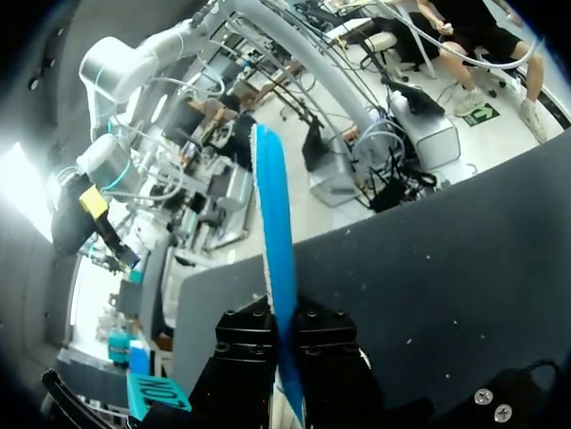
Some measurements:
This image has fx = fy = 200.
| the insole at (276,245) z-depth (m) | 0.08 |
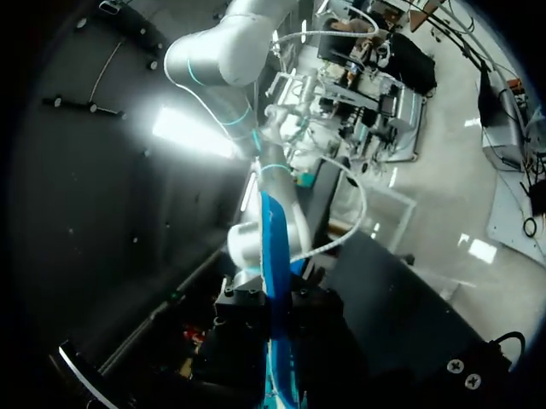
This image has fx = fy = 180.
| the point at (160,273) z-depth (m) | 3.44 |
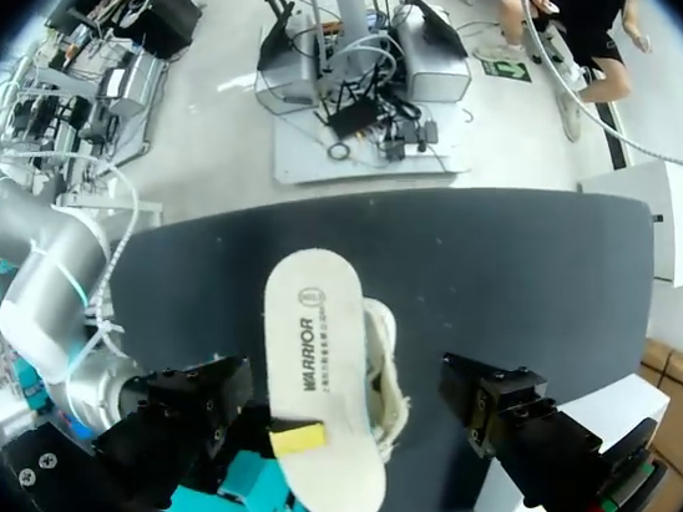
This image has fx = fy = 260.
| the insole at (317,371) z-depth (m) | 0.16 |
